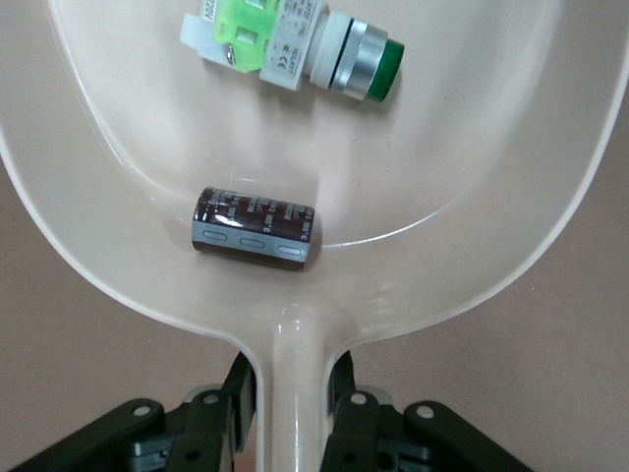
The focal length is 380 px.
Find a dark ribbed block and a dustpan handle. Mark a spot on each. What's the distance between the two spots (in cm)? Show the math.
Dark ribbed block: at (255, 227), depth ≈ 17.9 cm
Dustpan handle: at (292, 384), depth ≈ 13.4 cm
Difference in the image plane ≈ 6.1 cm
Depth difference = 17.9 - 13.4 = 4.5 cm
Total distance = √(difference in the image plane² + depth difference²) = √(6.1² + 4.5²) = 7.6 cm
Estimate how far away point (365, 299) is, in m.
0.173
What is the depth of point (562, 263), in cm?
19.5
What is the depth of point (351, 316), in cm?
16.6
